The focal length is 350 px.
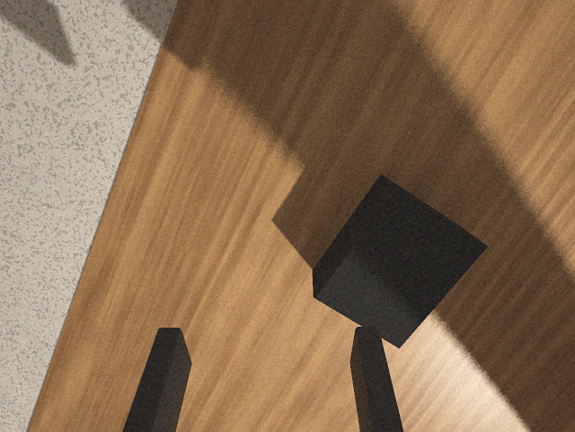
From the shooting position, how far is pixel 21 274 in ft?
0.779

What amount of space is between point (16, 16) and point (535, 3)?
0.900ft

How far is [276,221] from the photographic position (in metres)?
0.217

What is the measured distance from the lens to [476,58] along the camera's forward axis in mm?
187

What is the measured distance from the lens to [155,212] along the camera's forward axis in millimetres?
220

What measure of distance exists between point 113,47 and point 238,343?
19.7 centimetres

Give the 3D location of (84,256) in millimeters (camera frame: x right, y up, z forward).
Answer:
(-133, -27, 232)

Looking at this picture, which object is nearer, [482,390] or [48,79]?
[48,79]

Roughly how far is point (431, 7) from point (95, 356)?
0.304m

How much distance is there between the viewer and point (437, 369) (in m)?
0.241

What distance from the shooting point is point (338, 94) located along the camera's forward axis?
0.640 feet

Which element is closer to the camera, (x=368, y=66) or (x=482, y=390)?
(x=368, y=66)

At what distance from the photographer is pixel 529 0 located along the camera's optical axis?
0.179m

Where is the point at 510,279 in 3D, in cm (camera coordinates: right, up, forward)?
(14.0, -4.0, 22.1)

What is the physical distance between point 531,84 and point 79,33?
247 millimetres

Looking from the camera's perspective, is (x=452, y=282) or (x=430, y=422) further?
(x=430, y=422)

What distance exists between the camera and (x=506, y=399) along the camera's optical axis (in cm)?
24.5
